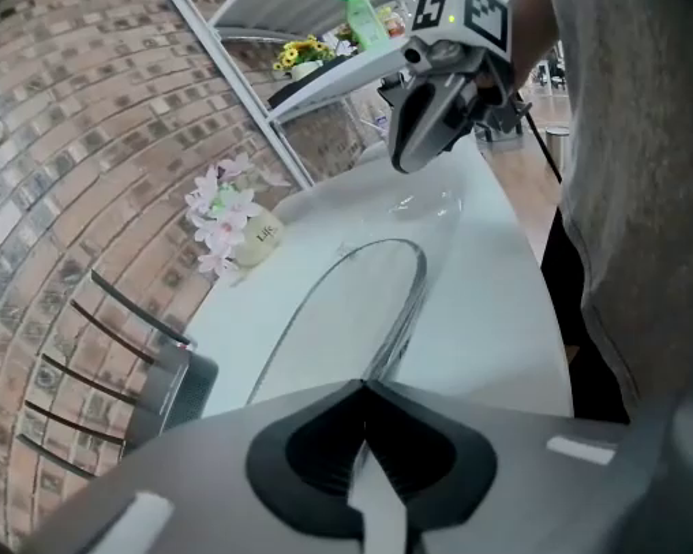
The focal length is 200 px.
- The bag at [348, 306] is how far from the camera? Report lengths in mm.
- 212 mm.
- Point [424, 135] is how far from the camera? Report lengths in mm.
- 147 mm.
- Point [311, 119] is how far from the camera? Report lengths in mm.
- 891 mm.
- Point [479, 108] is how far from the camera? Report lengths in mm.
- 136 mm.
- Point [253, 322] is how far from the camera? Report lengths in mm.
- 283 mm.
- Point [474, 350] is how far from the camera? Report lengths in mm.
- 124 mm.
